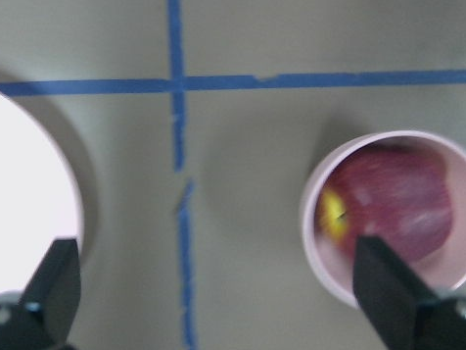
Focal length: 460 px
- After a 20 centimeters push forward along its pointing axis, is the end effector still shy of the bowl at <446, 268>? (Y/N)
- N
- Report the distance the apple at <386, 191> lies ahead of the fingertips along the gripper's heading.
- around 13.1 centimeters
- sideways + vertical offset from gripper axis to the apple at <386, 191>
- 11.5 centimeters right, 2.2 centimeters down
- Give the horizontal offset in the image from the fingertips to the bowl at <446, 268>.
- 16.1 centimeters right
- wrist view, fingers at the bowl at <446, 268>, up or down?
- down
